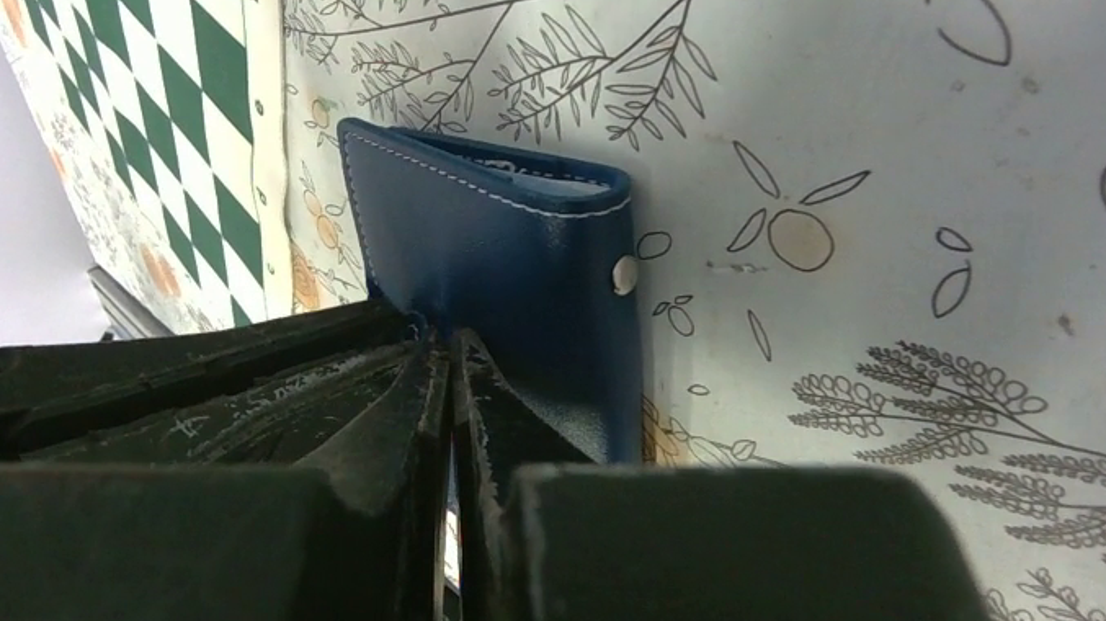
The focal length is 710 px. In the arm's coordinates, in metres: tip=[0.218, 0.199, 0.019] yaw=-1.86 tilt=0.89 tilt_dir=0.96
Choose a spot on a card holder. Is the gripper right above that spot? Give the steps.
Card holder: pixel (492, 223)
Where the gripper would land: (510, 308)
Gap right in the picture ≈ 0.008 m, after correcting for the viewing angle (in raw pixels, the point is left of the landing spot)
Gap up in the picture ≈ 0.033 m
Picture right, in the arm's axes = (cos(yaw), sin(yaw)) = (cos(-1.86), sin(-1.86)) = (-0.285, -0.958)
Picture up, in the arm's axes = (-sin(yaw), cos(yaw)) = (0.958, -0.285)
Move = gap right × picture right + gap up × picture up = 0.008 × (-0.285, -0.958) + 0.033 × (0.958, -0.285) = (0.029, -0.017) m
Goal = tip + move = (0.218, 0.199) + (0.029, -0.017) = (0.247, 0.182) m
Length of the move = √(0.029² + (-0.017)²) = 0.034 m
Lined up (within 0.02 m)? 0.034 ≥ 0.02, so no
